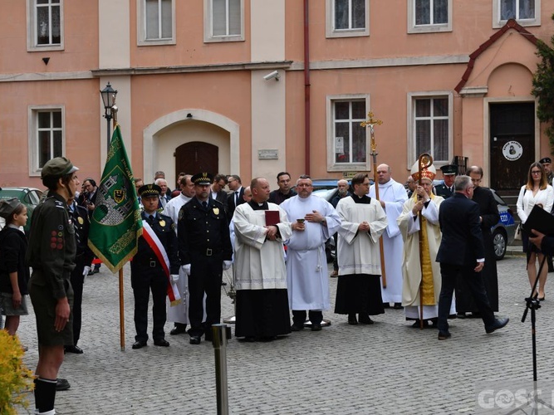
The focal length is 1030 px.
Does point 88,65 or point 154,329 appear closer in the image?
point 154,329

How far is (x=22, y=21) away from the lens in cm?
3075

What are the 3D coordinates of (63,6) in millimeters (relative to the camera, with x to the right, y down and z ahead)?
(-6325, -5968, 30385)

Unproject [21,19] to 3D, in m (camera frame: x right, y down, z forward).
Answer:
(-7.67, -5.64, 30.75)

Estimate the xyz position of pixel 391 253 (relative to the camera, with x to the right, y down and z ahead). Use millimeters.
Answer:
(1645, 662, 14757)

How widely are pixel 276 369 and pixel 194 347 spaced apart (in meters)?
1.81

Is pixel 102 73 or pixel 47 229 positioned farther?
pixel 102 73

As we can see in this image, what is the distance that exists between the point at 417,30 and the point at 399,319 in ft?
51.2

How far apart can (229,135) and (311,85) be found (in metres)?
2.85

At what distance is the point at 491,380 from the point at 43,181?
4357 millimetres

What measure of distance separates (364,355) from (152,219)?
3.02 m

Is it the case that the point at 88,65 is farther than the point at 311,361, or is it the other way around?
the point at 88,65

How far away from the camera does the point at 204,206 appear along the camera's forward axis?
12.2 m

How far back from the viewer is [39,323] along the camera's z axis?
25.3ft

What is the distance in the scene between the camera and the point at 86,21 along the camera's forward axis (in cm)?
3011

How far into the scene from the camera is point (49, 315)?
7.69m

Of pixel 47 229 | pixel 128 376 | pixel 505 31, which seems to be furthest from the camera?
pixel 505 31

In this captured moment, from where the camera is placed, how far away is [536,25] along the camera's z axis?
27200mm

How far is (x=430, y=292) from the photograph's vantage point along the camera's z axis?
13048 mm

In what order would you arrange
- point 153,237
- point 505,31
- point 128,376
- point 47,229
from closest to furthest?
point 47,229, point 128,376, point 153,237, point 505,31

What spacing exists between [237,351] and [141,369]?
1.44 m

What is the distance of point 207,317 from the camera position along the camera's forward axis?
12.2 metres

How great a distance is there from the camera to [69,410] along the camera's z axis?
8.45 m
